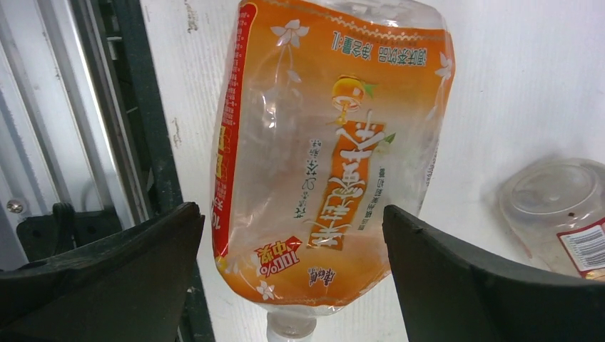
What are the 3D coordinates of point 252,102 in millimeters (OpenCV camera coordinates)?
(-20, -29, 125)

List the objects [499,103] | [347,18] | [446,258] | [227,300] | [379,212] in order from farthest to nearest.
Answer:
[227,300] → [499,103] → [379,212] → [347,18] → [446,258]

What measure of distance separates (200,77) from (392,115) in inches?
4.81

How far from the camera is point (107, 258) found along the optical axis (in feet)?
0.261

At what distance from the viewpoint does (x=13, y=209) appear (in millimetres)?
213

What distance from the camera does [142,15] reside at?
0.595ft

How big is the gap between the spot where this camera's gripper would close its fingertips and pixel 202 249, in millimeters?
114

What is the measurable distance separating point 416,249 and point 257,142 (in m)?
0.074

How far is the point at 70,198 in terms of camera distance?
21.3cm

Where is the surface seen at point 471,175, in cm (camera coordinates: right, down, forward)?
(11.6, 0.0, 20.9)

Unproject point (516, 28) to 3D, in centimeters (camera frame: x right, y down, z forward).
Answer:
(12.6, -8.6, 17.9)

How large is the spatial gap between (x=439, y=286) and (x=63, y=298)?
93 mm

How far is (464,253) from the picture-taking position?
0.284 ft

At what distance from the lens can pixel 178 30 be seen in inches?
7.19

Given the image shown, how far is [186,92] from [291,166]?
0.340 feet

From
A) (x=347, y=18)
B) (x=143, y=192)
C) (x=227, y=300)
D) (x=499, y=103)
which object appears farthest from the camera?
(x=227, y=300)

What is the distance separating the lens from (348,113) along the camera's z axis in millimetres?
128

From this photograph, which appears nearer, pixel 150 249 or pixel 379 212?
pixel 150 249

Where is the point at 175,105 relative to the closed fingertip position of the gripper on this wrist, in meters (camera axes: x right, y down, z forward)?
(-0.075, -0.061, 0.048)

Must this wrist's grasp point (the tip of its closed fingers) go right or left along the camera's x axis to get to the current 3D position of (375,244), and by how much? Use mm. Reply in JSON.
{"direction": "right", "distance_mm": 42}

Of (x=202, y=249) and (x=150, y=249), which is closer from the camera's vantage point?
(x=150, y=249)

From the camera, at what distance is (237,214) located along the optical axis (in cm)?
13.6

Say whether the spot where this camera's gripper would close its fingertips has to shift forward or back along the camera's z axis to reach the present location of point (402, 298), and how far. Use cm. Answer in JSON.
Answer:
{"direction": "back", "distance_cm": 2.8}

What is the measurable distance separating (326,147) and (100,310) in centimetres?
9.4

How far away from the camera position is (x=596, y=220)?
0.518 feet

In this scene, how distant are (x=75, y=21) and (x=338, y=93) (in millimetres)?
166

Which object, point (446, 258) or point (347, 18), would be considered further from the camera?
point (347, 18)
